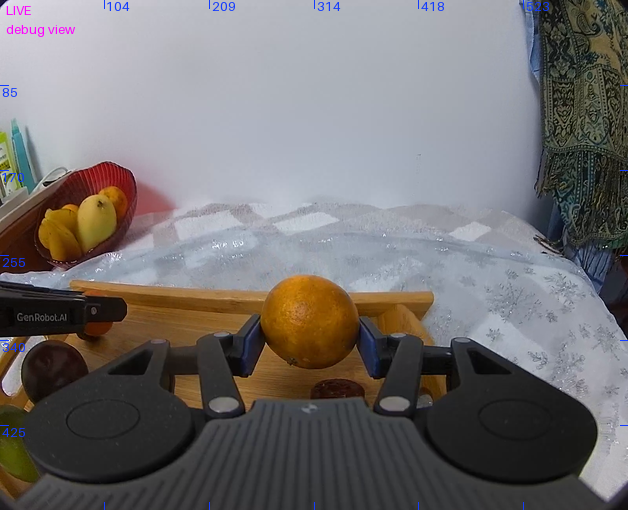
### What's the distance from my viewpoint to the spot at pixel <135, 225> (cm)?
46.6 cm

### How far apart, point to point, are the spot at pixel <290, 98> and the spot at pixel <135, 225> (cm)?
35.3 cm

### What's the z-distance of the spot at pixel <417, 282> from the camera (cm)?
26.8 cm

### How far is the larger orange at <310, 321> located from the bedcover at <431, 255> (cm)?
23.2 cm

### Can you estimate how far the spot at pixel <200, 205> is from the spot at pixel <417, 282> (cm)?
42.7 cm

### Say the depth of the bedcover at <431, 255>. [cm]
30.4 cm

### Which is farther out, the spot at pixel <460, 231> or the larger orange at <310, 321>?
the spot at pixel <460, 231>

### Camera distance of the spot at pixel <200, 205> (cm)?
53.0 cm

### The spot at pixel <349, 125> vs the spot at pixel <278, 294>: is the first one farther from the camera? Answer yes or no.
yes

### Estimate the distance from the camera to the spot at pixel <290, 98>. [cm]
41.2 cm

